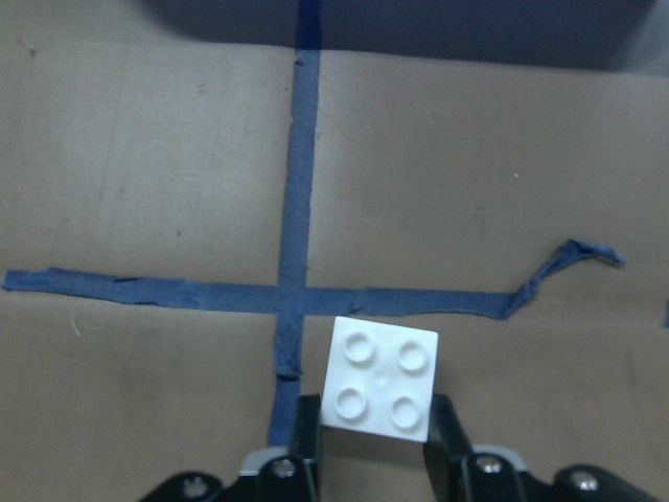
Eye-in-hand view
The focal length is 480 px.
How far apart, point to point, are the point at (550, 219) and the tape crossing at (291, 300)? Give it in mm. Format: JSON
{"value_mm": 102}
Looking at this photo, what's the depth of the point at (125, 226)? Give it in mm. Format: JSON
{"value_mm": 179}
Is the camera more than 290 mm away from the point at (20, 81)? Format: JSON
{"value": false}
How far is the tape crossing at (291, 300) from where the picture was taken? Give it in mm. Format: JSON
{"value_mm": 174}
what is distance of the point at (310, 259) to the camera
Give it in mm. Format: JSON
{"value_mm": 178}
